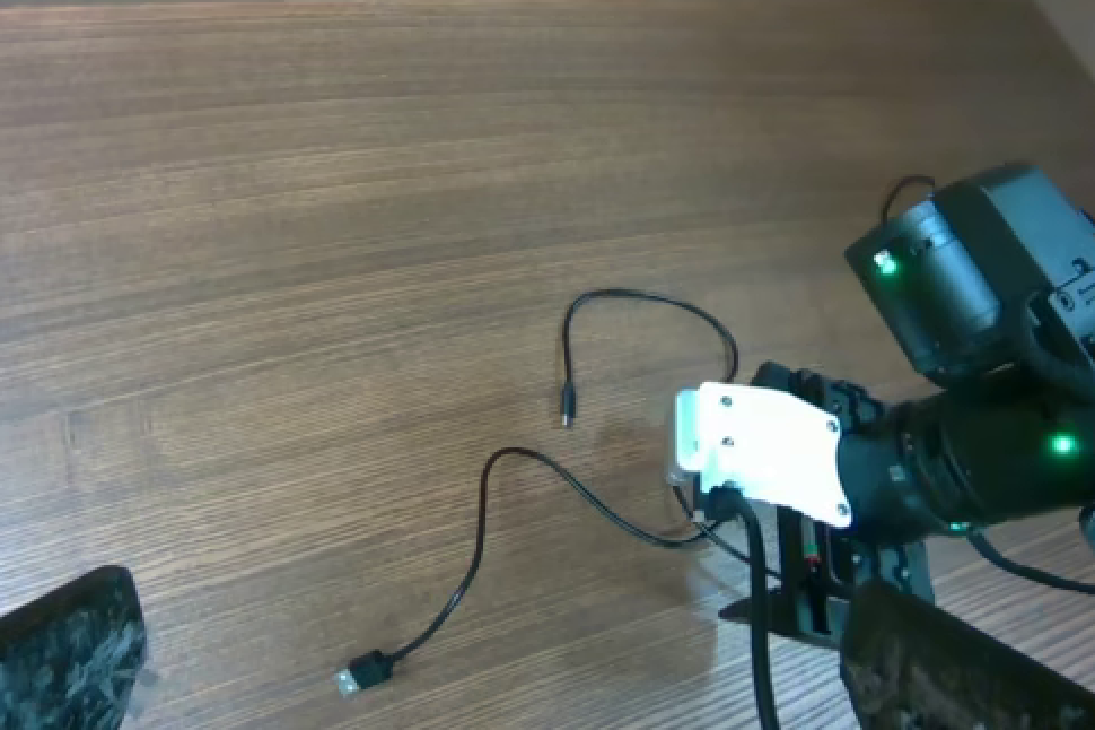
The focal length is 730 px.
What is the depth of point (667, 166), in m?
0.549
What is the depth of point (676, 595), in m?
0.410
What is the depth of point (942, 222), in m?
0.266
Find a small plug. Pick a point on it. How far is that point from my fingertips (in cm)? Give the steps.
Where the fingertips would meet: pixel (495, 611), depth: about 9.5 cm
Small plug: pixel (369, 670), depth: about 34.9 cm
Forward = object depth - fingertip depth = 34.9 - 9.5 = 25.4 cm
Right of the fingertips: about -6.3 cm
Down from the fingertips: about 11.8 cm
Distance = sqrt(forward^2 + right^2 + down^2) = sqrt(25.4^2 + (-6.3)^2 + 11.8^2) = 28.7 cm
